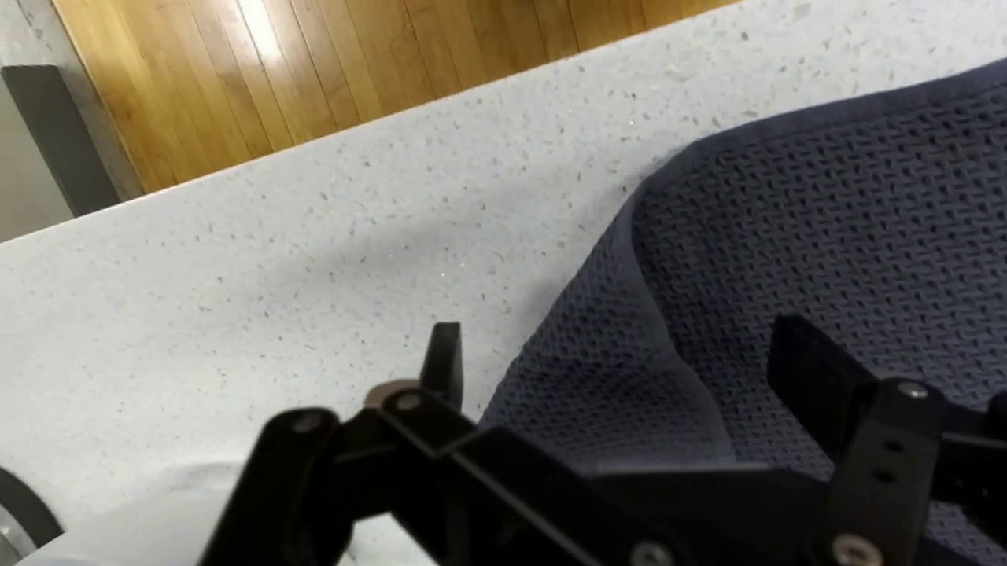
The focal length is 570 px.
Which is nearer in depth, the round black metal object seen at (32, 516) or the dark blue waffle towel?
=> The dark blue waffle towel
